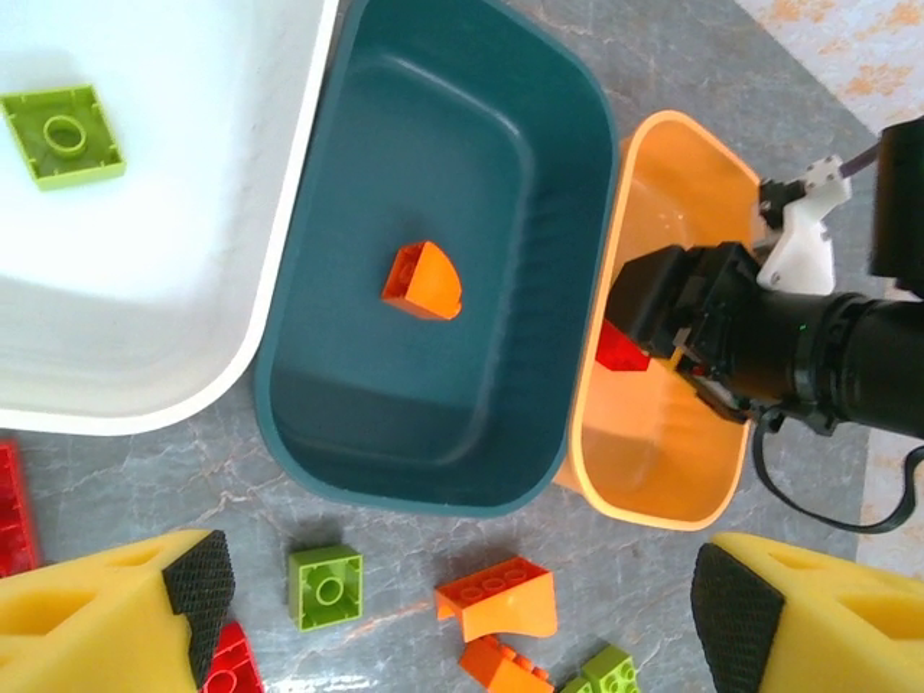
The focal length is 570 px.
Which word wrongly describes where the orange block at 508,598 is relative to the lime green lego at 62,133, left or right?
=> left
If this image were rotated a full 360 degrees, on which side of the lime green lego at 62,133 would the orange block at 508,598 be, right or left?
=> right
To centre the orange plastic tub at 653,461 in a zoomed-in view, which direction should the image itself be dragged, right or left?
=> left
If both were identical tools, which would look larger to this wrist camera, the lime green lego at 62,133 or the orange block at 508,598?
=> the lime green lego
